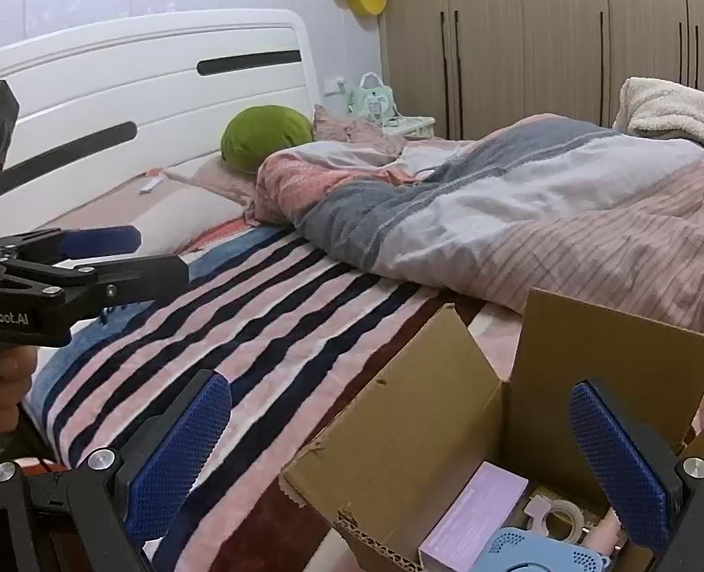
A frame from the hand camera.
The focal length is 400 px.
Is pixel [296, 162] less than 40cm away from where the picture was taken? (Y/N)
N.
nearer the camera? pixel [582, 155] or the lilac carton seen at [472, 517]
The lilac carton seen at [472, 517].
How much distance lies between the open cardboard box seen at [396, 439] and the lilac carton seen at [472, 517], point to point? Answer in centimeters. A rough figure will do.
Approx. 9cm.
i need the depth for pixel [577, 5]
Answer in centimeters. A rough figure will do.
Approx. 134cm.
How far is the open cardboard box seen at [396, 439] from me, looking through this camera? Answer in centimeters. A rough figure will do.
Approx. 20cm.
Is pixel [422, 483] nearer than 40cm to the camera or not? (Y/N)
Y.
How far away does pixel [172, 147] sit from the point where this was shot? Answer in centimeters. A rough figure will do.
Approx. 111cm.
